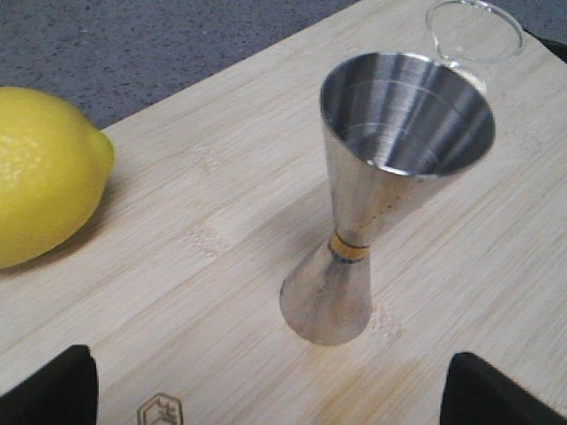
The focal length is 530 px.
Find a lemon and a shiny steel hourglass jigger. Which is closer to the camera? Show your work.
Lemon: pixel (22, 164), depth ≈ 18.9 cm
Shiny steel hourglass jigger: pixel (407, 124), depth ≈ 16.5 cm
Depths: 16.5 < 18.9
Closer to the camera: shiny steel hourglass jigger
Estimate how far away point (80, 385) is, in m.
0.101
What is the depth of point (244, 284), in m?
0.238
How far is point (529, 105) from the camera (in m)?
0.323
